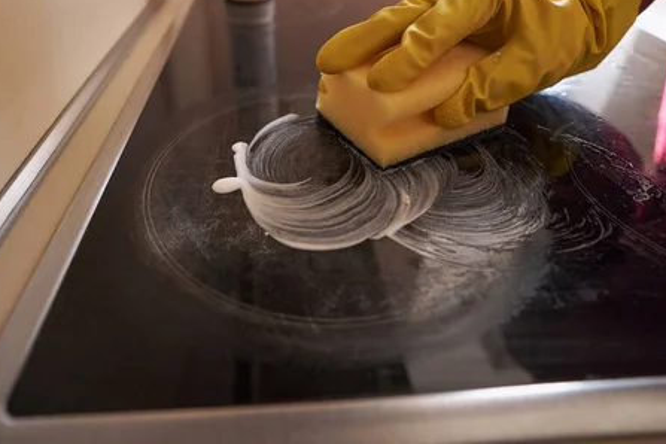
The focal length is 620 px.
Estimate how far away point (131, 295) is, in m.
0.269
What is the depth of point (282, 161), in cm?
35.6
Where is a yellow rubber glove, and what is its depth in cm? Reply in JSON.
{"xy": [498, 24], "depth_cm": 38.0}
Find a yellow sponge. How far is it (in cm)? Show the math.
Location: (401, 109)
Endpoints: (325, 118), (507, 108)
Size in pixels = sqrt((507 - 325)^2 + (118 - 108)^2) = 182 px
Real size: about 10.3 cm
Distance from the camera = focal length * real size / size in pixels = 620 * 10.3 / 182 = 35.1 cm
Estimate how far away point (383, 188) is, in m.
0.337
